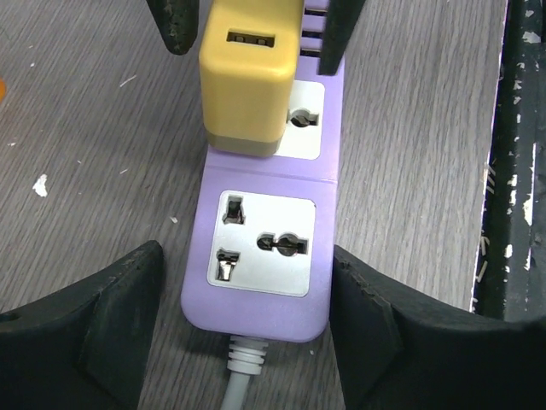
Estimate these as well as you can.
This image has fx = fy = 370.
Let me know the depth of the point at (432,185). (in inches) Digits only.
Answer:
6.6
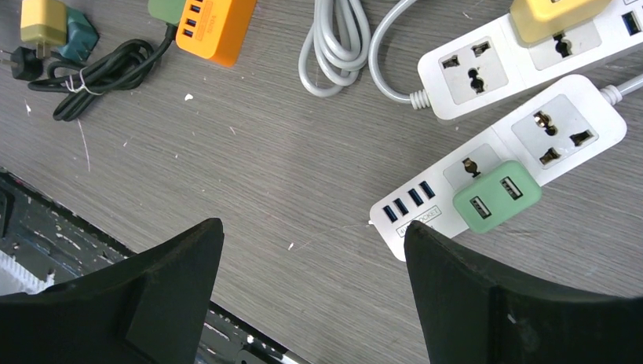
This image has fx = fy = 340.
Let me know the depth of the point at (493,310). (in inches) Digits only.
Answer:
2.9
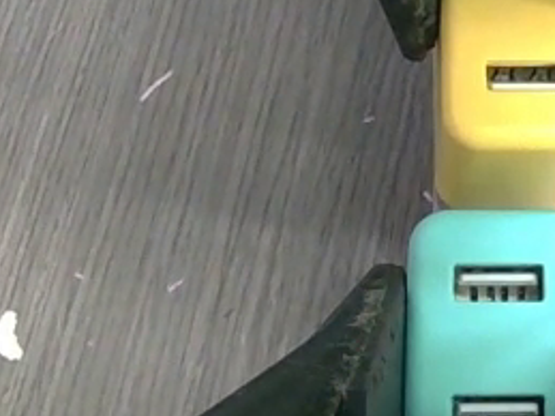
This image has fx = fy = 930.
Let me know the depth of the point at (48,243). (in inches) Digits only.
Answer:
8.9
